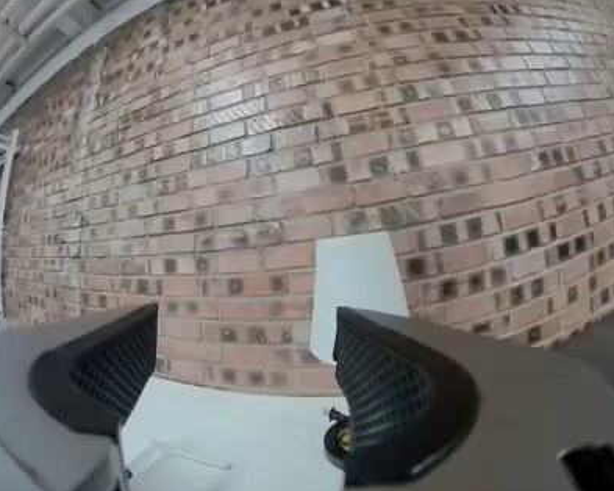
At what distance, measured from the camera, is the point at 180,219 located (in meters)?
0.607

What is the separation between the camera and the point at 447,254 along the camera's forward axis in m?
0.548

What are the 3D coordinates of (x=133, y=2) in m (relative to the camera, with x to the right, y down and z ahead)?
(-0.908, -1.341, 0.623)

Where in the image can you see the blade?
[172, 455]

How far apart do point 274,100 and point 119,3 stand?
1.593m

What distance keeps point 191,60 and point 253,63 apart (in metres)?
0.266

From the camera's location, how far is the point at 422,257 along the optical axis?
1.815 ft

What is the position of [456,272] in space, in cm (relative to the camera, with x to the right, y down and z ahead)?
(34.9, 7.5, 54.7)

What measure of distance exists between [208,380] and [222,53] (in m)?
1.029

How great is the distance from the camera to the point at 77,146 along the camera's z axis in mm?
656

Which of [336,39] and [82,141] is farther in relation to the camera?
[82,141]

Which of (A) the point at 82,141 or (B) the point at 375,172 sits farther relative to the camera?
(A) the point at 82,141

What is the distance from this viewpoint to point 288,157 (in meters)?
0.576

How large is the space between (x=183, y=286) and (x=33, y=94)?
194.5 cm

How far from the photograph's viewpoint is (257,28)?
22.64 inches

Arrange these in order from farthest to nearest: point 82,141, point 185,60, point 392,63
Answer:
point 82,141 → point 185,60 → point 392,63

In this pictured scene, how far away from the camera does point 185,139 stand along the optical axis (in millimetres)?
603

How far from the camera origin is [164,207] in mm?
611
